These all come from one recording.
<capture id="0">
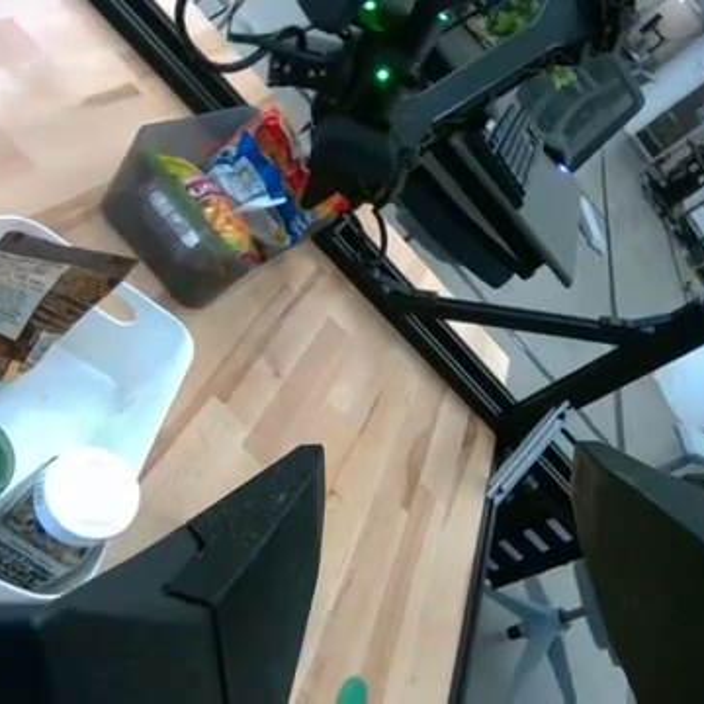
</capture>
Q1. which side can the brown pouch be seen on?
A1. left

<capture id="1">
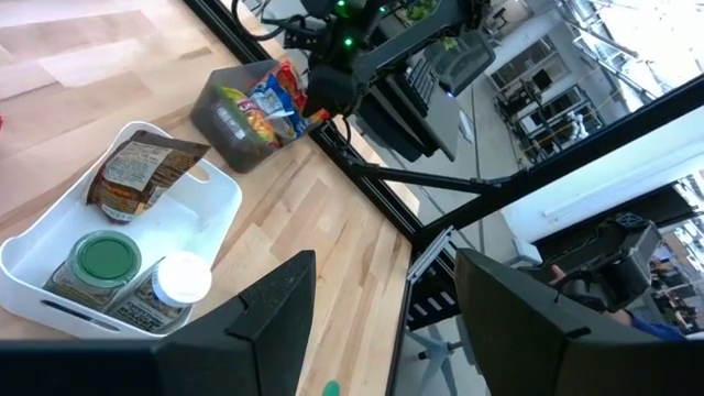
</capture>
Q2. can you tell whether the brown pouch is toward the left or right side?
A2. left

